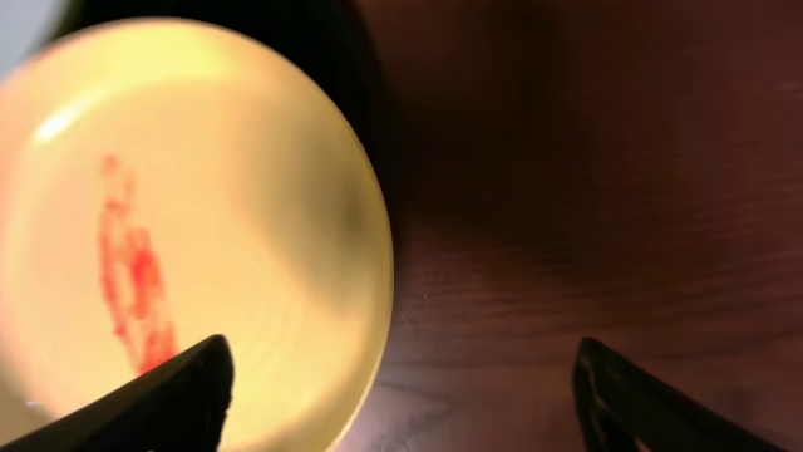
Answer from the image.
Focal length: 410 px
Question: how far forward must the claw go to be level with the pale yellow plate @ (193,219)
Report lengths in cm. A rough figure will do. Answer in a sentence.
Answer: The axial distance from the jaws to the pale yellow plate @ (193,219) is 8 cm.

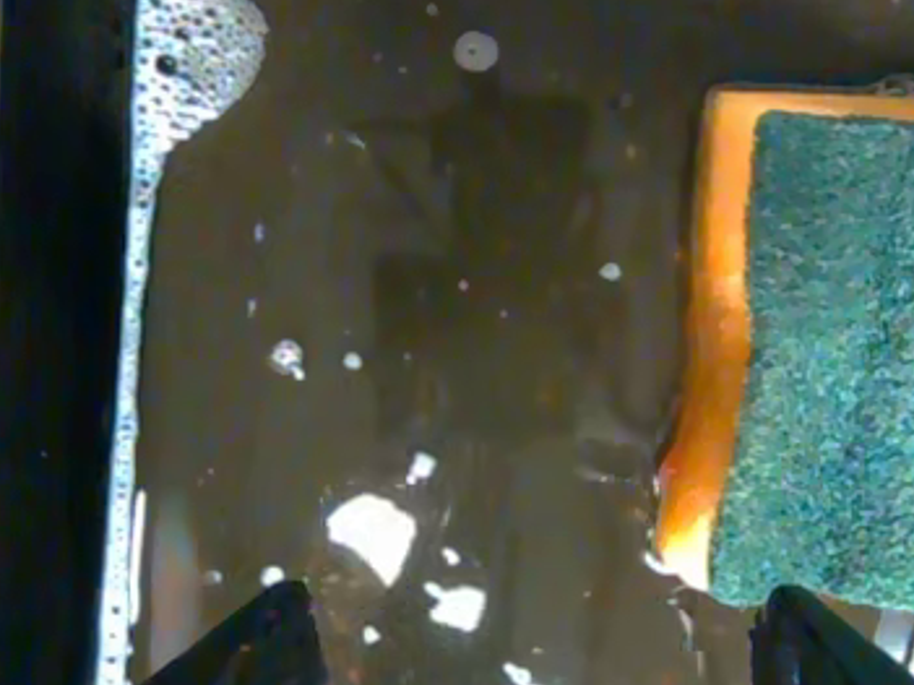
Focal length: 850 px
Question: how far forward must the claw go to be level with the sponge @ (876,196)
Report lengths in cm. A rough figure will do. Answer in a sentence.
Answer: The axial distance from the jaws to the sponge @ (876,196) is 6 cm.

